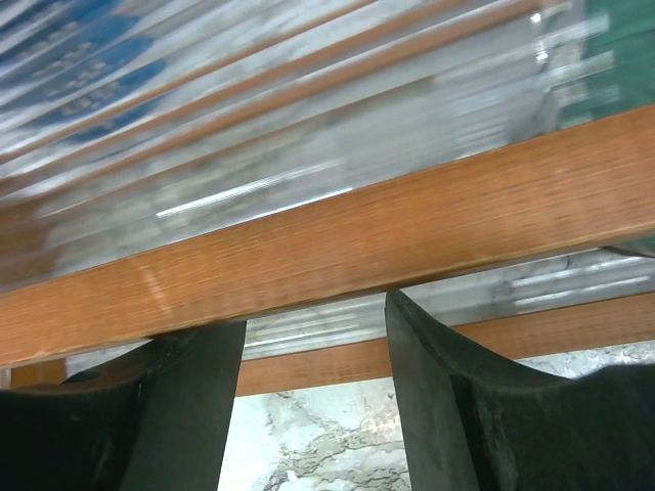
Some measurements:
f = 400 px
how far is the wooden board at (567, 189) off the gripper centerline, left or right? Round it. 5cm right.
